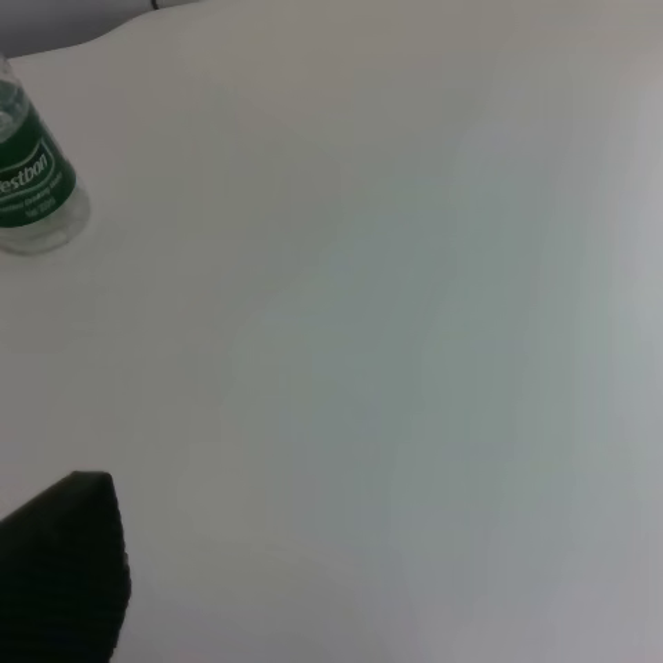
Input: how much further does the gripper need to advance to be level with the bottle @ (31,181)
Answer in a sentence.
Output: Ignoring sideways offset, the bottle @ (31,181) is ahead of the fingertips along the gripper's axis by 0.281 m.
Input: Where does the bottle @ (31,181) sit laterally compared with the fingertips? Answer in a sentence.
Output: The lateral shift required before the jaws line up with the bottle @ (31,181) is 0.178 m left.
